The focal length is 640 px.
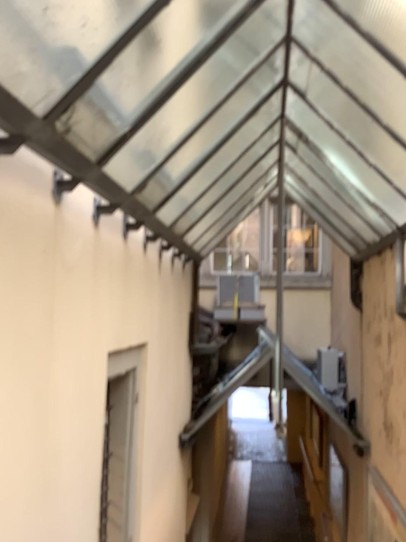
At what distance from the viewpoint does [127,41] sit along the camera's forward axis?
197cm

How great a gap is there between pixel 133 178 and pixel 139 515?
2702 millimetres

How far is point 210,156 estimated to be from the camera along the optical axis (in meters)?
3.69

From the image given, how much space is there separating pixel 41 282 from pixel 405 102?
5.07 ft

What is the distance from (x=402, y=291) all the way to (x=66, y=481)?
2.44 metres

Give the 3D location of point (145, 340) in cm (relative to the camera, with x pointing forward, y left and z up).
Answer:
(448, 40, -49)

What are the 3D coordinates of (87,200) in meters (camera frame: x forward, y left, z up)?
(2.95, 0.53, 0.32)

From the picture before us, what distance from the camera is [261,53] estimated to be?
10.0ft

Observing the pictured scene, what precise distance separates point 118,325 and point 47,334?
1208 mm

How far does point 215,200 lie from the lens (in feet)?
14.5

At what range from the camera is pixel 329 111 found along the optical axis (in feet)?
10.6

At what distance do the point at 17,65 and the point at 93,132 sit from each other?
0.68m

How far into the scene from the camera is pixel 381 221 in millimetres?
4176

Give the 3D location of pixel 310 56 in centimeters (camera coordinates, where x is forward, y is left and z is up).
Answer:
(303, -50, 100)

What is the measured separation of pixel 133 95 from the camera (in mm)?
2313

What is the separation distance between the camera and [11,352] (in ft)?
7.10

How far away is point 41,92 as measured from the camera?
71.3 inches
